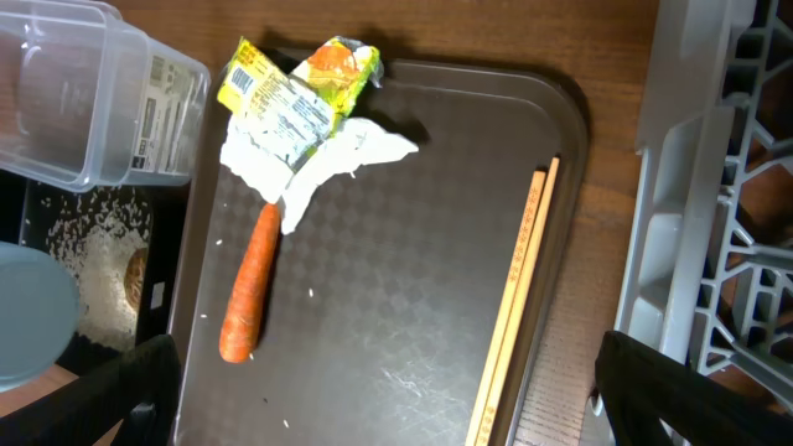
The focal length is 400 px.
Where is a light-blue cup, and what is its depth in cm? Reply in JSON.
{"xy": [40, 292], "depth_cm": 28.7}
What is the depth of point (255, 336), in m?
0.32
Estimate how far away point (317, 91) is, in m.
0.29
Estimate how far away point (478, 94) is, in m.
0.27
